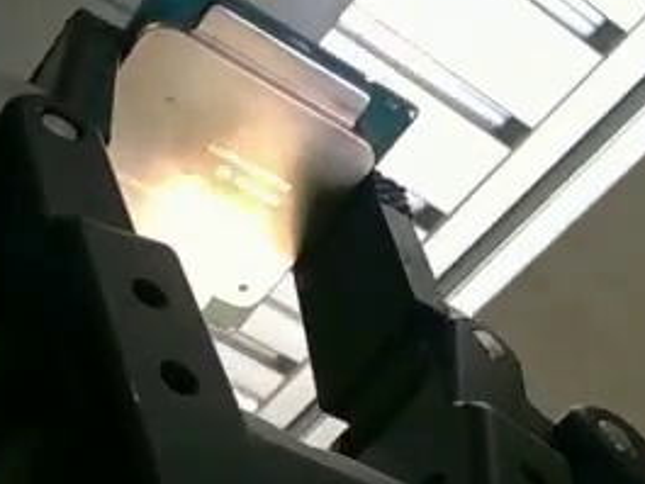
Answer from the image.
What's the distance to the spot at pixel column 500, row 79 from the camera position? 30.2 cm.
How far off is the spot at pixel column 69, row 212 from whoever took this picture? 9.2 cm.
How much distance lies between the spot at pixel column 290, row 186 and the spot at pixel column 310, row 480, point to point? 6.9 cm.
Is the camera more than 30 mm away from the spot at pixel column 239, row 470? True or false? True.
